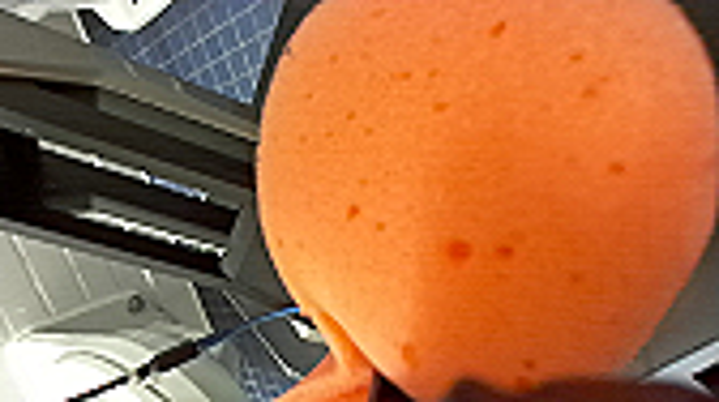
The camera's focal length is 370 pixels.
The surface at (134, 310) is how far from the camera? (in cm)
103.6 centimeters.

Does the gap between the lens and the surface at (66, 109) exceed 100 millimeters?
Yes.

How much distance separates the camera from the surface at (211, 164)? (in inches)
8.9 inches.

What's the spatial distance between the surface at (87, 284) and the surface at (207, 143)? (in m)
0.950 meters.

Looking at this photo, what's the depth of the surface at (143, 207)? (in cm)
29.1 centimeters.

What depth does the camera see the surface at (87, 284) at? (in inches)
37.9 inches.

